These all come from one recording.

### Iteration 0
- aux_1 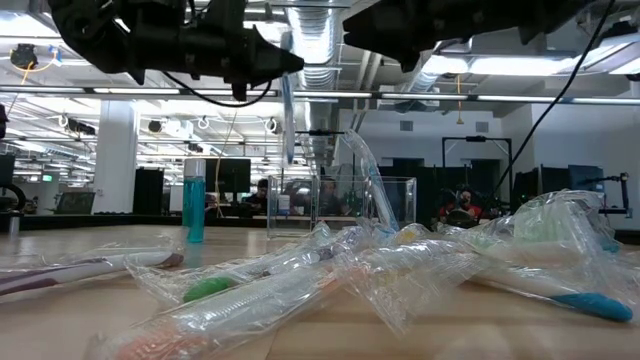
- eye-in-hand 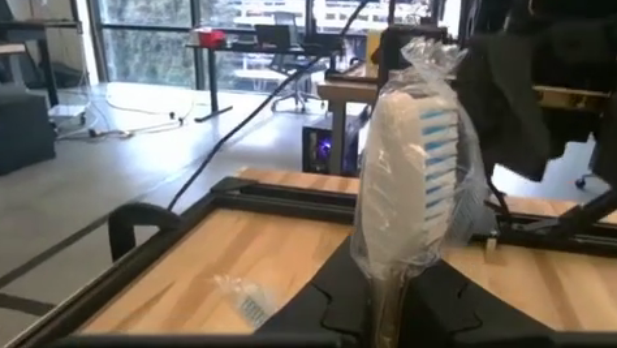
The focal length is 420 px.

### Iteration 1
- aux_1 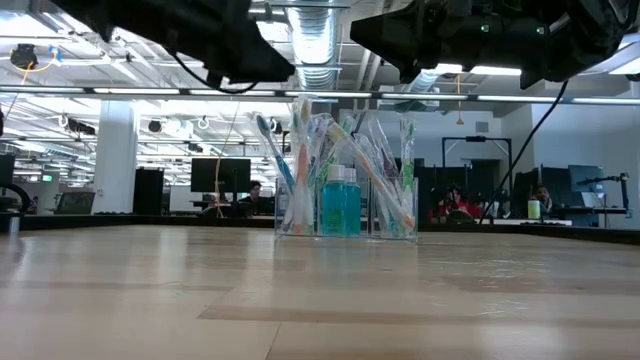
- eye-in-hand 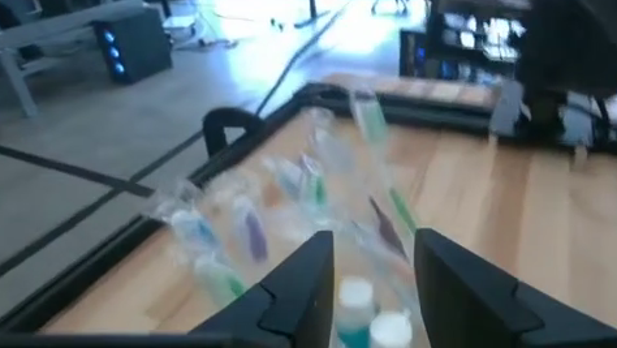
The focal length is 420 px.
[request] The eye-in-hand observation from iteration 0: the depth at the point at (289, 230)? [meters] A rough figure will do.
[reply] about 0.6 metres
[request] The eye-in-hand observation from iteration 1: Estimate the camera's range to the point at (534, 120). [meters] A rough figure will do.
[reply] about 0.5 metres
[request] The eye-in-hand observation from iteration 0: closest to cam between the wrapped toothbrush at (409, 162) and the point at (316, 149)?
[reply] the wrapped toothbrush at (409, 162)
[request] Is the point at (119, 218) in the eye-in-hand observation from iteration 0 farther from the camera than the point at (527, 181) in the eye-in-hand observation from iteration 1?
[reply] yep
